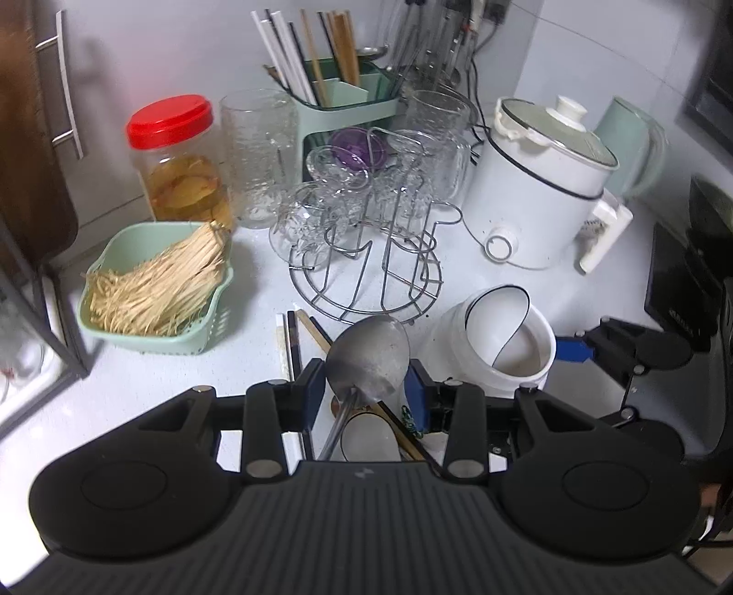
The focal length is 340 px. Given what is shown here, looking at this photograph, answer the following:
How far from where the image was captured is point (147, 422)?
0.07m

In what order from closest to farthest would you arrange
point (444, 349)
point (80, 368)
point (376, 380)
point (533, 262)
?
point (376, 380) → point (444, 349) → point (80, 368) → point (533, 262)

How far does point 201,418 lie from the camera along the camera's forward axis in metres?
0.08

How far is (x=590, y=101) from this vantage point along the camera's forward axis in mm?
691

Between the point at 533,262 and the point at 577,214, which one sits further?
the point at 533,262

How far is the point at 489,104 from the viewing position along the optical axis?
794mm

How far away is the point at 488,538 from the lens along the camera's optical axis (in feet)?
0.13

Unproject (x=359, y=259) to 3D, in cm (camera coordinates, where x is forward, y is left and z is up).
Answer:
(38.8, 0.6, 3.2)

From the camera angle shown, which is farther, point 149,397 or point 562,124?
point 562,124

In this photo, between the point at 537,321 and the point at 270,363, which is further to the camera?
the point at 270,363

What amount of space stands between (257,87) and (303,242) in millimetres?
233

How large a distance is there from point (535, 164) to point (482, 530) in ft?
1.19

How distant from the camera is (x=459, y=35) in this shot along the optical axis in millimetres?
391

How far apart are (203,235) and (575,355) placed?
29.4cm

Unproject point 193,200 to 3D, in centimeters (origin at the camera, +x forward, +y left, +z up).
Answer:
(30.1, 16.9, 8.6)

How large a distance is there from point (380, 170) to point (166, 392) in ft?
0.92

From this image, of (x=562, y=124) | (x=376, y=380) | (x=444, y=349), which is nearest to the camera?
(x=376, y=380)

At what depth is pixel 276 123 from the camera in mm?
310

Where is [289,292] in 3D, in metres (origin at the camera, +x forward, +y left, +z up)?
(0.344, 0.076, -0.004)

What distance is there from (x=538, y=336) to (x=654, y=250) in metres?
0.61

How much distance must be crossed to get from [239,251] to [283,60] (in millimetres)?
214

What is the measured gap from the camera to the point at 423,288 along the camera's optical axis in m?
0.37

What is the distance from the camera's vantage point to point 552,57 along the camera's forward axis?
696mm
